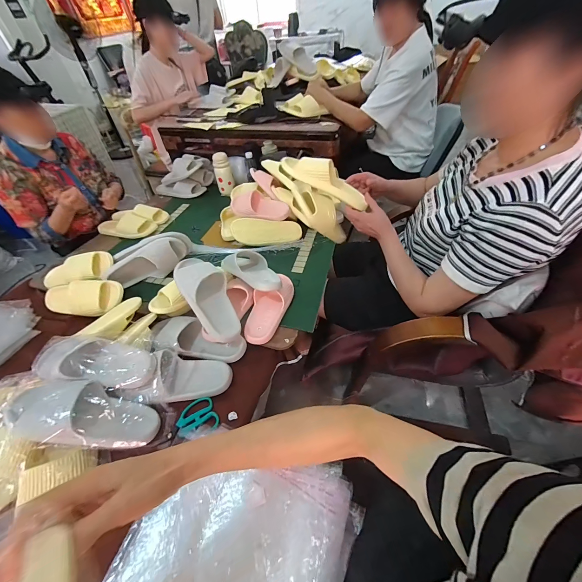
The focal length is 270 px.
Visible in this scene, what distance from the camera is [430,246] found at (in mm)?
659

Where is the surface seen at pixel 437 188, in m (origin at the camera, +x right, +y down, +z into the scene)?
(0.390, -0.275, 0.714)

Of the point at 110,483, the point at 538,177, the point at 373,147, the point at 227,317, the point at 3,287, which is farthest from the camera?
the point at 3,287

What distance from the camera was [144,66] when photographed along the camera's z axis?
5.284ft

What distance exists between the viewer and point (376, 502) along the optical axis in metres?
0.408

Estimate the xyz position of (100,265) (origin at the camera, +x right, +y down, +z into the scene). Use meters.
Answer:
(-0.641, -0.087, 0.898)

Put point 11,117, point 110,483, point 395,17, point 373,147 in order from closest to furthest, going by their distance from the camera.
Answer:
point 110,483 < point 11,117 < point 395,17 < point 373,147

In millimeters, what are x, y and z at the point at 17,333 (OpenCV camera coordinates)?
(-879, 137, 859)

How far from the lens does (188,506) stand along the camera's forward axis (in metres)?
0.481

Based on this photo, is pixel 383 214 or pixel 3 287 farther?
pixel 3 287

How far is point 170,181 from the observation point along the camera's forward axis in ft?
4.675

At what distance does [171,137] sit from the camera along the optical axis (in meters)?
1.536

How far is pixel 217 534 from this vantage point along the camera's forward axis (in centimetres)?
46.2

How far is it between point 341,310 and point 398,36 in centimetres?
132.2

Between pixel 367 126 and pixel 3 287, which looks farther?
pixel 3 287

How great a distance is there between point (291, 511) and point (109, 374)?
0.471 meters

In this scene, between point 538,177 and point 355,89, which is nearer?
point 538,177

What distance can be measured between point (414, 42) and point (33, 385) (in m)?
1.767

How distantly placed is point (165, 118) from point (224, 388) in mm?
1839

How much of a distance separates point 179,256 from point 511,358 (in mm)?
994

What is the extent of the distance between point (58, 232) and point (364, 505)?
1.434 meters

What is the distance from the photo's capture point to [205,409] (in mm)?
628

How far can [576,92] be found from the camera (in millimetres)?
428
